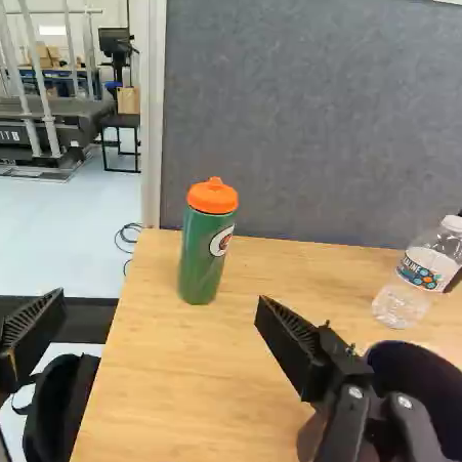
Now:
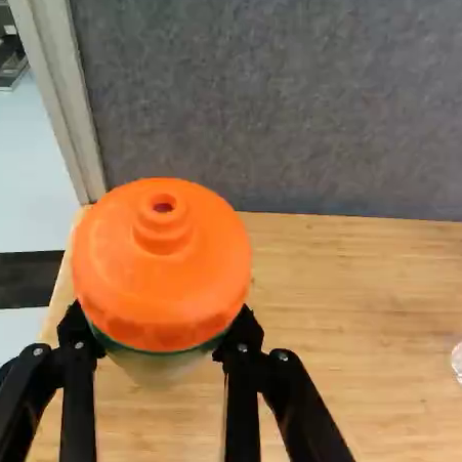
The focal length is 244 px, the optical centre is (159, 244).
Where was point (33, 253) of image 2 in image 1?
[70, 298]
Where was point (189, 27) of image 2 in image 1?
[208, 144]
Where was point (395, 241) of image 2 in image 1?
[336, 254]
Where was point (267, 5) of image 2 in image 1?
[240, 138]
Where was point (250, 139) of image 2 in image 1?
[239, 193]
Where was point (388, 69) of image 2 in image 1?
[300, 160]
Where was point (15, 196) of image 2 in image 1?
[60, 254]
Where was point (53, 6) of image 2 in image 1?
[156, 136]
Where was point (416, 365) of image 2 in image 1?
[347, 309]
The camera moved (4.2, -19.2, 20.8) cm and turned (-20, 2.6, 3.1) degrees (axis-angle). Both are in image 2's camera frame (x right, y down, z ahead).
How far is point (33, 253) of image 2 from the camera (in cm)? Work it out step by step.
Same point in image 1: (70, 298)
Lens distortion: small
With the camera's turn undone = (70, 298) rotated by (20, -2.6, -3.1) degrees = (60, 217)
Shift in y = 217 - 253 = -36 px
Pixels from centre = 217 - 244 = -27 px
Depth = (focal length × move down - pixels from centre × move ahead) / shift = (244 × (-19.2) - (-27) × 20.8) / (-36) = (-4684.8 - (-561.6)) / (-36) = -4123.2 / (-36) = 114.5 cm
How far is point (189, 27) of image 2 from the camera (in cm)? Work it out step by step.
Same point in image 1: (208, 144)
Lens distortion: small
With the camera's turn undone = (208, 144) rotated by (20, -2.6, -3.1) degrees = (198, 21)
Shift in x = 198 - 189 = 9 px, too small to triangulate
Estimated depth ≈ 21.0 cm
